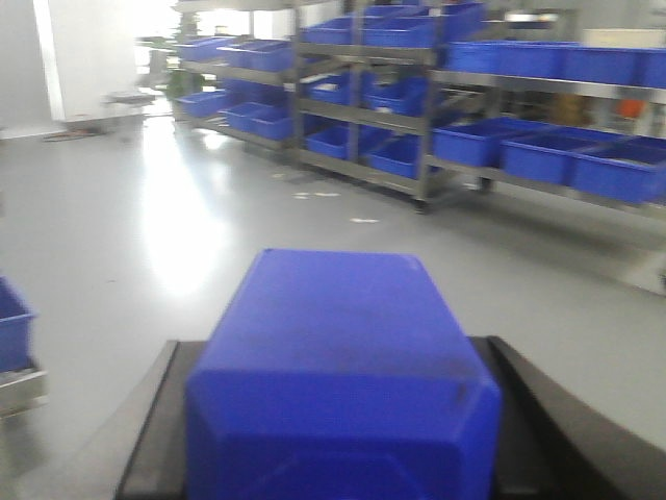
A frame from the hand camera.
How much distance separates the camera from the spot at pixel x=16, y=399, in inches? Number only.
59.4

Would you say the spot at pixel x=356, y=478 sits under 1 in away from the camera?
No

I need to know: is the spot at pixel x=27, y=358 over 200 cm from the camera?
No

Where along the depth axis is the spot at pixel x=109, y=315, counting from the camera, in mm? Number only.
2140

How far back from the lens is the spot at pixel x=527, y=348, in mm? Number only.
1881

